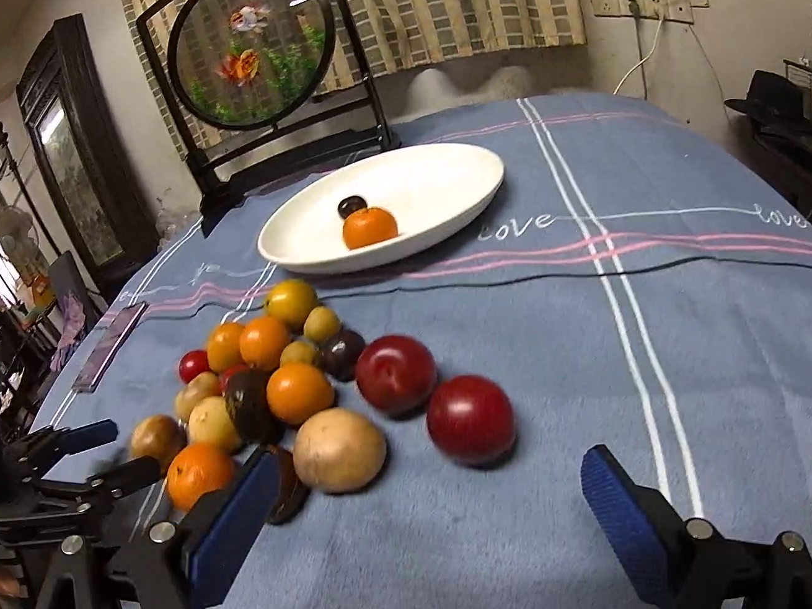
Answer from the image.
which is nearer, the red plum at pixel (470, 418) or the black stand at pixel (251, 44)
The red plum.

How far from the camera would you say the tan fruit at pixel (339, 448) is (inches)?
Roughly 6.3 inches.

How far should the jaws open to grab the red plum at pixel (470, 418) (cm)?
Roughly 3.7 centimeters.

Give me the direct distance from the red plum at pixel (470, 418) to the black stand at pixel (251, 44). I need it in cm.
Roughly 62.1 centimeters.

